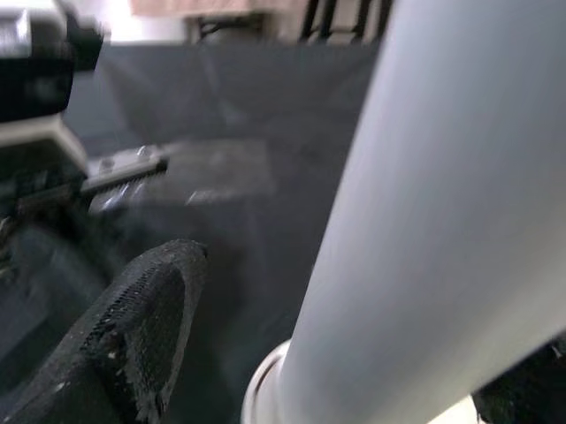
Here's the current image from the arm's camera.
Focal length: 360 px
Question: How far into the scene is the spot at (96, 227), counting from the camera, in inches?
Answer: 7 in

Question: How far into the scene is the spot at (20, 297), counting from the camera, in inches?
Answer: 6 in

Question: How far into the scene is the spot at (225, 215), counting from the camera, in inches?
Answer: 9 in

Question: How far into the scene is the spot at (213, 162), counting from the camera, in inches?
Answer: 10 in

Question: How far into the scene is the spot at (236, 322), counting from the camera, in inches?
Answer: 7 in

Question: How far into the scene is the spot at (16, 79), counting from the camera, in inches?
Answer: 5 in

